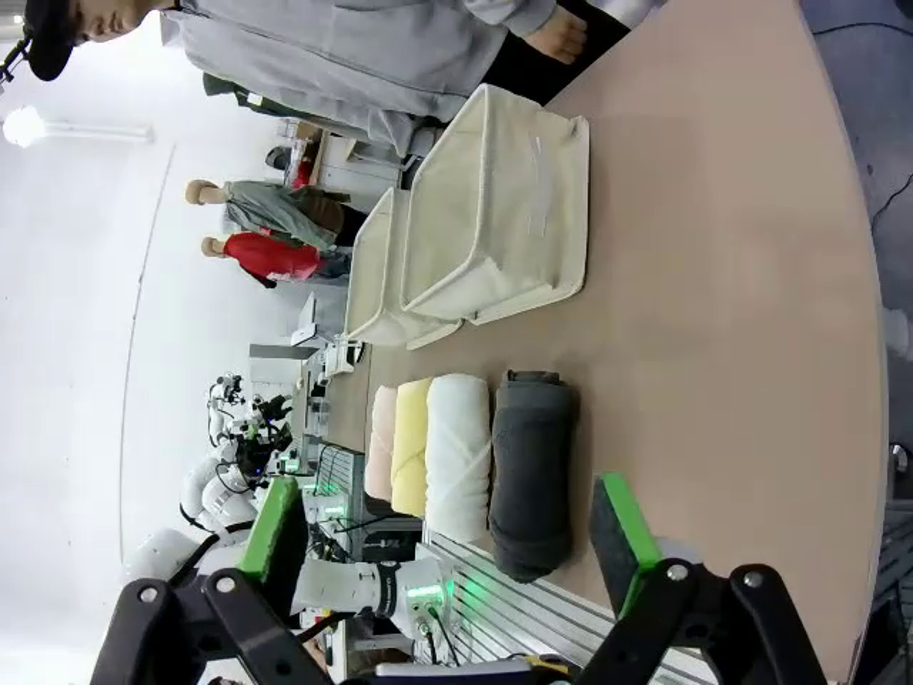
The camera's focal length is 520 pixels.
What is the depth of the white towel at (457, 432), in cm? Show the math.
True size ≈ 21.3 cm
Endpoints: (457, 374), (457, 540)
Apparent size = 540 − 374 = 166 px
Distance = focal length × true size / apparent size = 520 × 21.3 / 166 = 66.7 cm
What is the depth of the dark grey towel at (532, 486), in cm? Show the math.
True size ≈ 20.8 cm
Endpoints: (528, 581), (537, 373)
Apparent size = √((537 − 528)² + (581 − 373)²) = 208 px
Distance = focal length × true size / apparent size = 520 × 20.8 / 208 = 52.0 cm
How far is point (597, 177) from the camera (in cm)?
53.3
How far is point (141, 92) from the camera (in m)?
4.23
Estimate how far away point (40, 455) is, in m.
4.01
